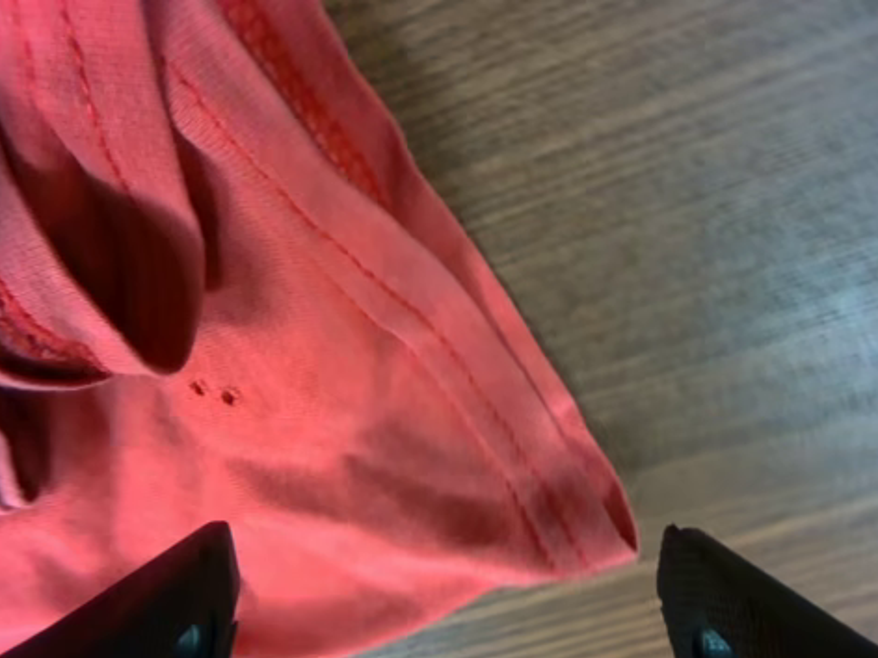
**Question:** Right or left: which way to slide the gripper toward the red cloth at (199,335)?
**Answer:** Left

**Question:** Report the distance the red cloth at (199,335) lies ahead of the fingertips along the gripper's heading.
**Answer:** Approx. 0.026 m

